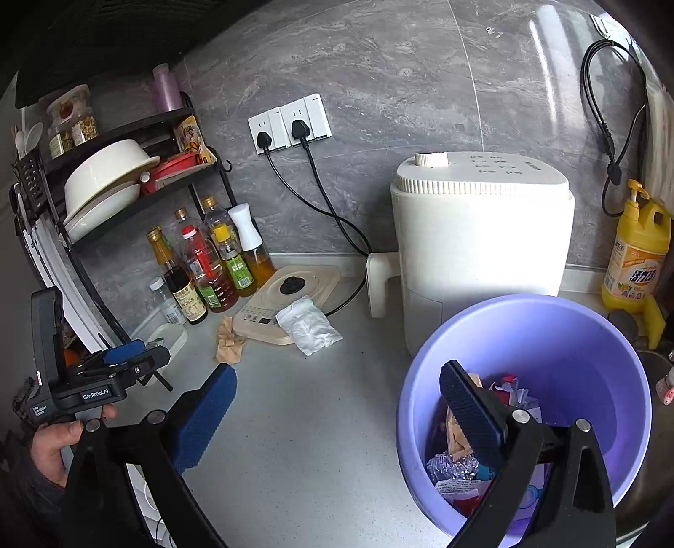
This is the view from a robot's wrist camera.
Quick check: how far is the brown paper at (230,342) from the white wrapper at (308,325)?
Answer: 14.2 cm.
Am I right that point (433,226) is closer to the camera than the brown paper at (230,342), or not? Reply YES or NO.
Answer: YES.
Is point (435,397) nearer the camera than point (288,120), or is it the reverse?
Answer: Point (435,397).
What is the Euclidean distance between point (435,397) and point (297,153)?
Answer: 47.3 cm.
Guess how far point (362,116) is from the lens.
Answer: 36.8 cm.
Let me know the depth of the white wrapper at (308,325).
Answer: 43.1 cm.
